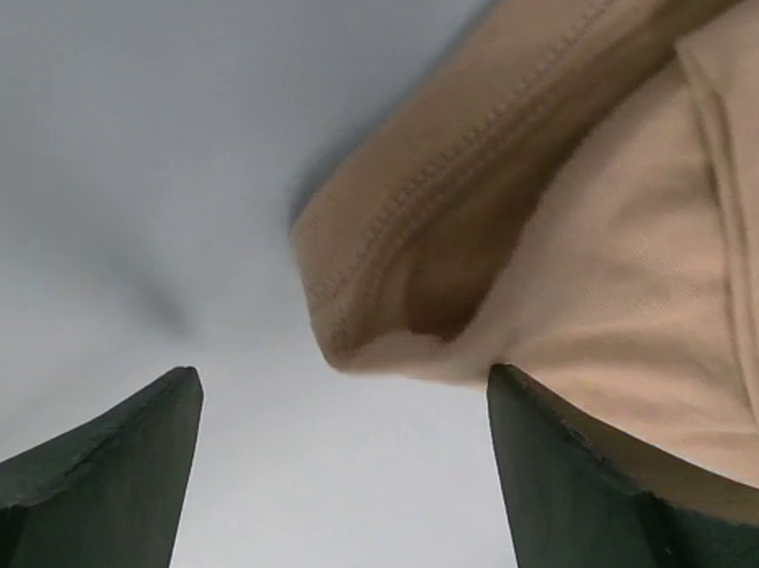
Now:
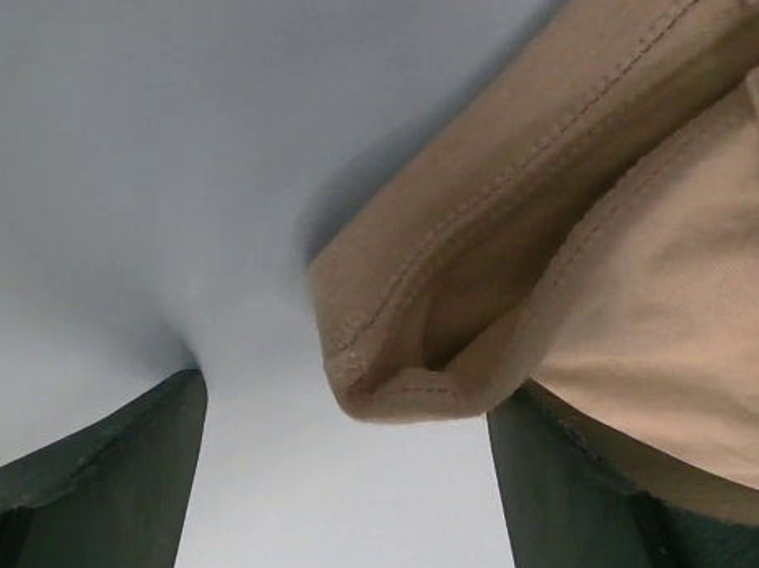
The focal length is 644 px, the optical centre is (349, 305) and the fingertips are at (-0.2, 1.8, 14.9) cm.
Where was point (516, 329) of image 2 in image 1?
[493, 288]
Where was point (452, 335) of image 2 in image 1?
[431, 293]
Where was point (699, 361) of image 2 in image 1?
[662, 322]
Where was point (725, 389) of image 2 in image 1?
[686, 350]
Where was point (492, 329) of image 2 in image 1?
[474, 290]
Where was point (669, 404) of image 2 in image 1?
[641, 368]
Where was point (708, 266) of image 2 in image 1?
[660, 223]
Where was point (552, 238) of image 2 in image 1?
[523, 206]
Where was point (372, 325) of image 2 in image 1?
[351, 280]
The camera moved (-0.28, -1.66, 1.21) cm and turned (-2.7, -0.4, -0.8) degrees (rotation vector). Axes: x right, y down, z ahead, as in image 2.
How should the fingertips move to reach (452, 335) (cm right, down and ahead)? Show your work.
Same point in image 1: (431, 293)
Lens distortion: small
Corrected for the turn = (431, 293) rotated by (2.7, 0.4, 0.8) degrees = (436, 264)
Disparity in y = 264 - 335 = -71 px
Pixels from centre = 264 - 305 = -41 px
Depth = (focal length · move down - pixels from centre · move ahead) / disparity = (644 · (-1.66) - (-41) · 1.21) / (-71) = (-1069.04 - (-49.61)) / (-71) = -1019.43 / (-71) = 14.4 cm
Right of the camera = (x - centre x) · depth / focal length = (452 - 349) · 14.4 / 644 = 2.3 cm
Down from the camera = (y - centre y) · depth / focal length = (335 - 305) · 14.4 / 644 = 0.7 cm
From the fingertips = (right, down, depth) - fingertips = (2.3, 0.7, 14.4) - (-0.2, 1.8, 14.9) = (2.5, -1.1, -0.5) cm
Is that point where the fingertips would close? maybe
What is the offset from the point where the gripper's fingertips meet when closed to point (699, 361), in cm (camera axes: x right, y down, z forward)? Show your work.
Same point in image 1: (662, 322)
Lens distortion: small
Corrected for the turn = (662, 322) rotated by (2.7, 0.4, 0.8) degrees = (667, 296)
Disparity in y = 296 - 361 = -65 px
Pixels from centre = 296 - 305 = -9 px
Depth = (focal length · move down - pixels from centre · move ahead) / disparity = (644 · (-1.66) - (-9) · 1.21) / (-65) = (-1069.04 - (-10.89)) / (-65) = -1058.15 / (-65) = 16.3 cm
Right of the camera = (x - centre x) · depth / focal length = (699 - 349) · 16.3 / 644 = 8.9 cm
Down from the camera = (y - centre y) · depth / focal length = (361 - 305) · 16.3 / 644 = 1.4 cm
From the fingertips = (right, down, depth) - fingertips = (8.9, 1.4, 16.3) - (-0.2, 1.8, 14.9) = (9.1, -0.4, 1.4) cm
Is that point where the fingertips would close? no
